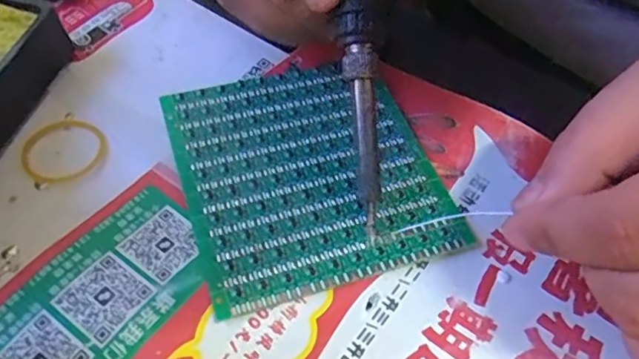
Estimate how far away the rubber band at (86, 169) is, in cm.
22.0
